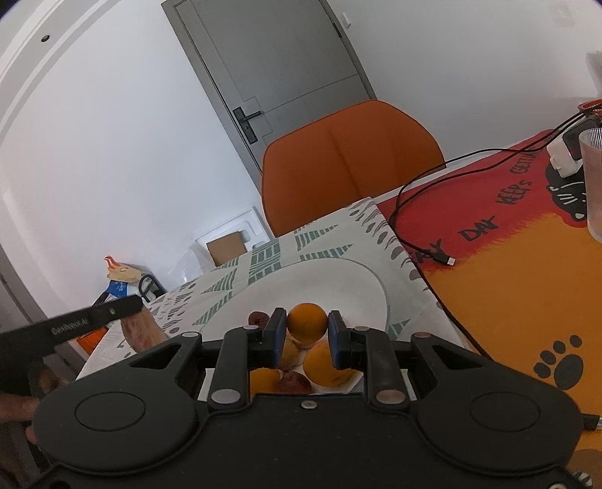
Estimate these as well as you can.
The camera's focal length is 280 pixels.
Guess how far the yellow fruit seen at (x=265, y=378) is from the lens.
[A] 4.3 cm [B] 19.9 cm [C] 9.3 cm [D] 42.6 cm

B

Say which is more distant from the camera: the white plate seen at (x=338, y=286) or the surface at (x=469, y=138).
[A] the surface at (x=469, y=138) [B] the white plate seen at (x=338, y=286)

A

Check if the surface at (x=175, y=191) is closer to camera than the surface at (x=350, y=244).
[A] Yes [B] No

B

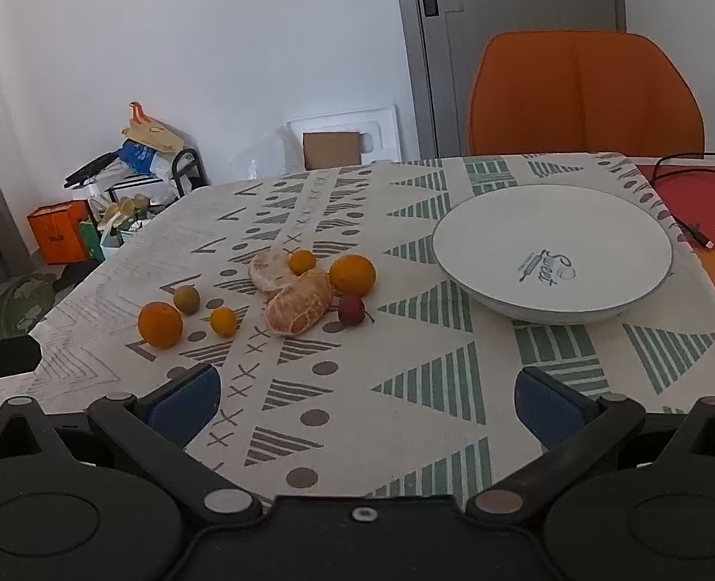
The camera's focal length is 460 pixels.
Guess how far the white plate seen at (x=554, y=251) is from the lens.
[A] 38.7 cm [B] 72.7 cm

A

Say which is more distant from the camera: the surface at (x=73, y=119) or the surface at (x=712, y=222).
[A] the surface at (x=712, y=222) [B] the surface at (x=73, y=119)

B

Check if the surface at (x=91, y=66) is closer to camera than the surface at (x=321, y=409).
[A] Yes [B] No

B

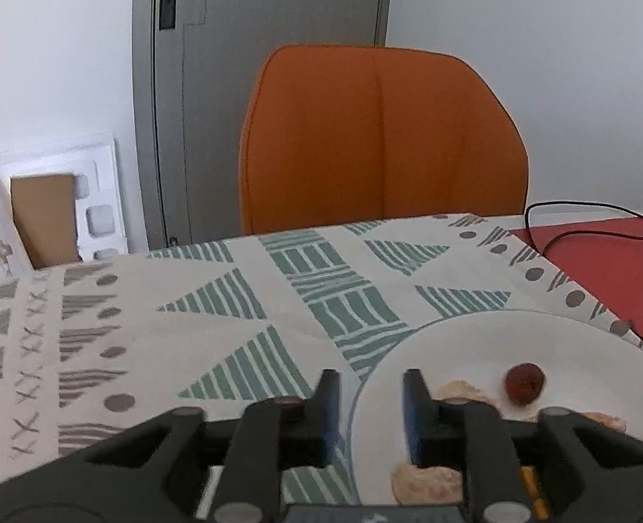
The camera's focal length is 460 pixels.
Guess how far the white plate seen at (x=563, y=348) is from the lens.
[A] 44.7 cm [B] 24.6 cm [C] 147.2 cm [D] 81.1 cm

B

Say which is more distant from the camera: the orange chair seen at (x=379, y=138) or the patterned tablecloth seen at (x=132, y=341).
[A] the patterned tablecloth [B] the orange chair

B

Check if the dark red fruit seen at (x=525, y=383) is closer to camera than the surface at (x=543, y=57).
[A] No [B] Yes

B

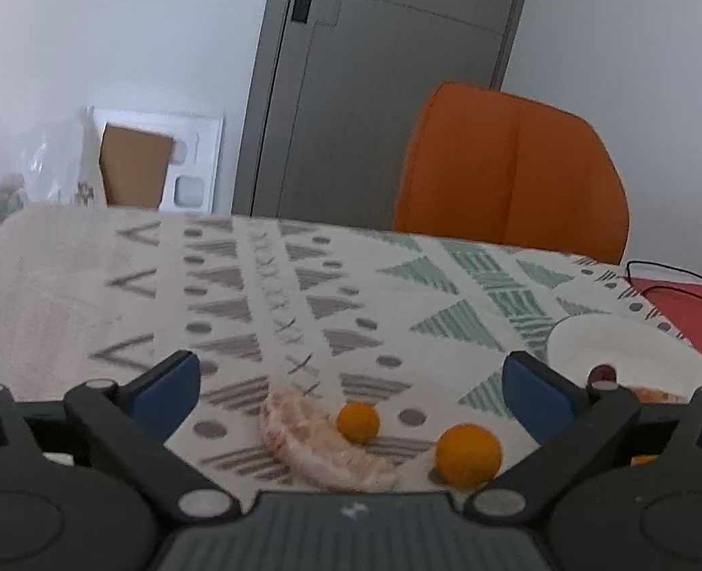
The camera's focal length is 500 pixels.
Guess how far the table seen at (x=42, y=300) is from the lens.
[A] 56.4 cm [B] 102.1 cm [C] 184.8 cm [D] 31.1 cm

D

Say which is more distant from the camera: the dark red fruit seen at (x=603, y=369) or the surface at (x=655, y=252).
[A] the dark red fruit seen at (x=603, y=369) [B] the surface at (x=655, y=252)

B

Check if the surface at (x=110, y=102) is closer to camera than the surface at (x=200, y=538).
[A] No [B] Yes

A

